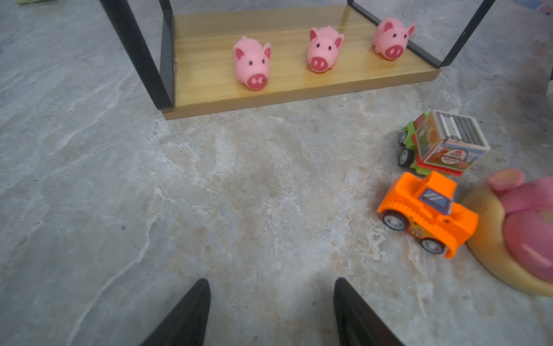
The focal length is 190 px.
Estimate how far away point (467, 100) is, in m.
0.202
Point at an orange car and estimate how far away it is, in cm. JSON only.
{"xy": [419, 208], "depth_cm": 10.7}
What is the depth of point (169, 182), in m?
0.136
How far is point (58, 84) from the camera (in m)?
0.194
